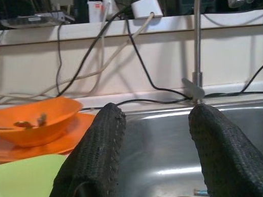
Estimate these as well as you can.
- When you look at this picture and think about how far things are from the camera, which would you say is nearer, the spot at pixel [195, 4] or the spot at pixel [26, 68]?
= spot at pixel [195, 4]
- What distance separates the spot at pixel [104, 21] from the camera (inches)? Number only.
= 20.2
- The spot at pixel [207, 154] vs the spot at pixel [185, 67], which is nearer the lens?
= spot at pixel [207, 154]
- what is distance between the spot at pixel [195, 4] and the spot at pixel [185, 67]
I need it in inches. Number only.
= 6.7
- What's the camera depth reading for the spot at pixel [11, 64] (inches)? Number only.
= 22.6
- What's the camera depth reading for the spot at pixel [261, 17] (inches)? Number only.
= 20.6
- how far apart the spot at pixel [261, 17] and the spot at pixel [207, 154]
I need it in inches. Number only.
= 23.3
